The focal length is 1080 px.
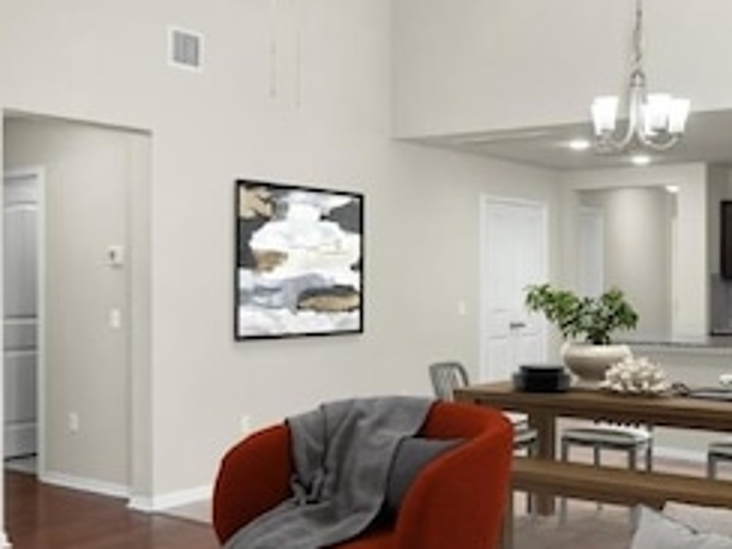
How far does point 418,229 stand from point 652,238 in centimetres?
379

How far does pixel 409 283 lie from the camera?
8.02 metres

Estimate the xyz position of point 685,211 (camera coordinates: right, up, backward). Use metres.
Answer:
(2.70, 0.53, -9.41)

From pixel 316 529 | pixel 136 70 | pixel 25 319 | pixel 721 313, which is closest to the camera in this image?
pixel 316 529

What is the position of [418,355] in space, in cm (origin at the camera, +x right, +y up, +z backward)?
(38, -61, -814)

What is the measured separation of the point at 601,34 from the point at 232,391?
3140mm

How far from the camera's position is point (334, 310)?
7280mm

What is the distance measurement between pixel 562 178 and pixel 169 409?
507 centimetres

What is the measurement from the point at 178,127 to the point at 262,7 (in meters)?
1.10

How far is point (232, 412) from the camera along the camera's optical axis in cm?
654

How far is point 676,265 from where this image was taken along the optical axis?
31.3 ft

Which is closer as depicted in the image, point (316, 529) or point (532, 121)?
point (316, 529)

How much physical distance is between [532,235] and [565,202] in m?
0.66

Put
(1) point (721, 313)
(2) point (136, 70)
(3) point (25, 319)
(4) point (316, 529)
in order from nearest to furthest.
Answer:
(4) point (316, 529) → (2) point (136, 70) → (3) point (25, 319) → (1) point (721, 313)

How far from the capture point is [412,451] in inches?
137

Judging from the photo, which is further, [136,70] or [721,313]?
[721,313]

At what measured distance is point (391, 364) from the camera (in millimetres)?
7860

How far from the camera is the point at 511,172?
30.3ft

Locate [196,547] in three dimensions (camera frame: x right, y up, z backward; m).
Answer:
(-0.83, -1.32, -5.17)

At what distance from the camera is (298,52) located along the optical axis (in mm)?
6975

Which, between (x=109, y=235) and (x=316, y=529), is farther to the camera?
(x=109, y=235)

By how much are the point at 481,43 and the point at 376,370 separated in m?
2.36

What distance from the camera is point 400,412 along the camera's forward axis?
142 inches
